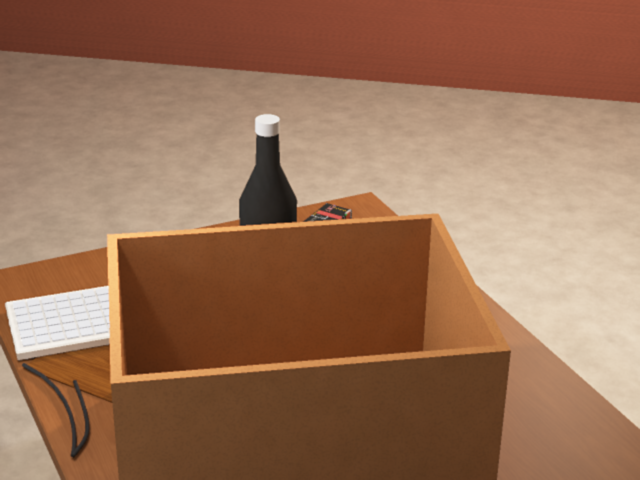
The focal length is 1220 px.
Looking at this photo, what's the depth of the surface at (x=271, y=176)?
[A] 1.0 m [B] 1.6 m [C] 0.6 m
[B] 1.6 m
How far is the surface at (x=47, y=49) from where the picture was taken?
[A] 13.1 m [B] 22.9 m [C] 4.3 m [D] 7.5 m
[C] 4.3 m
Estimate depth: the surface at (x=287, y=341).
[A] 0.9 m [B] 1.5 m
[B] 1.5 m
